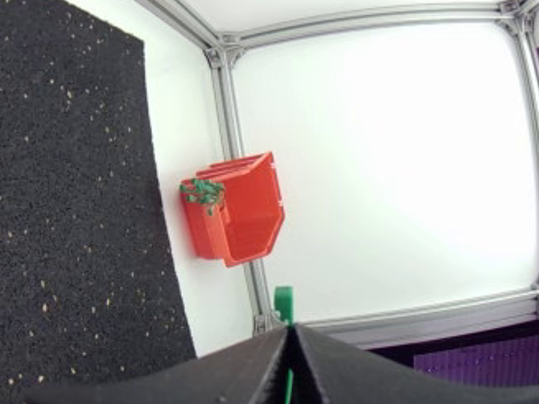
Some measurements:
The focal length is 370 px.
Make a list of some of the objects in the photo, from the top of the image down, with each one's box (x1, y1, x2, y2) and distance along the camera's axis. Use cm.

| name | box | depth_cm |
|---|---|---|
| red plastic bin | [181, 152, 285, 267] | 73.6 |
| green artificial plant | [180, 178, 224, 216] | 49.4 |

